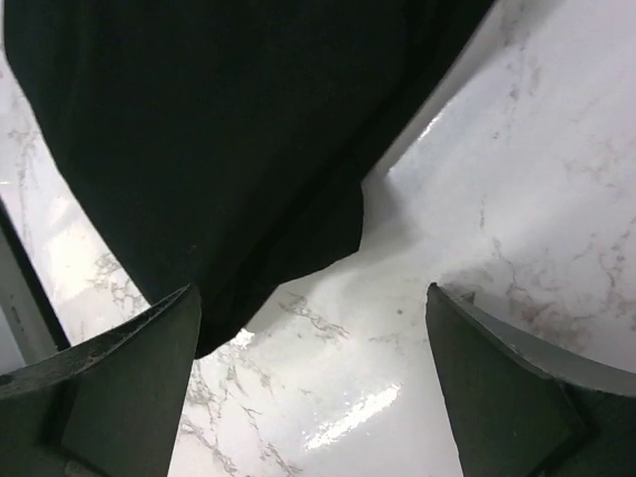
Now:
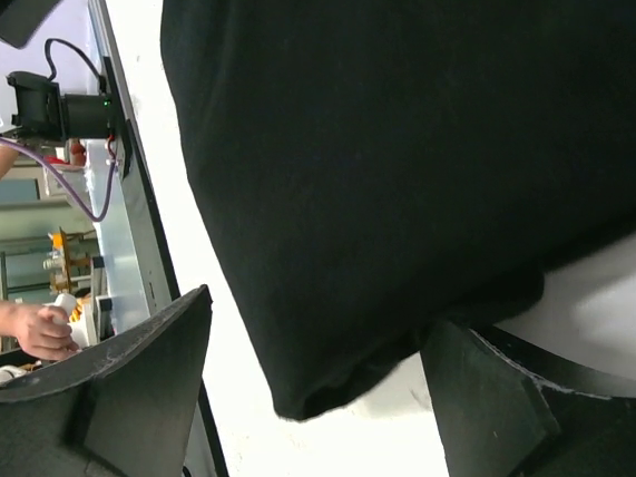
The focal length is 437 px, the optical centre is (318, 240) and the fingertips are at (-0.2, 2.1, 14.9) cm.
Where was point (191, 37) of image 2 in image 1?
[36, 35]
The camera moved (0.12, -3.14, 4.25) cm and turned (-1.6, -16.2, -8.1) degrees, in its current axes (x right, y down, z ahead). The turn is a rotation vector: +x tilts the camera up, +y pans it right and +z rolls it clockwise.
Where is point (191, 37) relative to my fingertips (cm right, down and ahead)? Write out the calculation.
In image 1: (36, 35)
Lens distortion: small
Without the rotation = (36, 35) rotated by (1.6, 16.2, 8.1) degrees = (212, 19)
Shift in x = 212 - 191 = 21 px
Pixels from centre = 212 - 318 = -106 px
Depth = (focal length × move right - pixels from centre × move ahead) / shift = (437 × 0.12 - (-106) × 4.25) / 21 = (52.44 - (-450.5)) / 21 = 502.94 / 21 = 23.9 cm
Right of the camera ≈ -7.1 cm
Down from the camera ≈ -11.2 cm
Offset = (right, down, depth) - fingertips = (-7.1, -11.2, 23.9) - (-0.2, 2.1, 14.9) = (-6.9, -13.3, 9.0) cm
Between the fingers? no
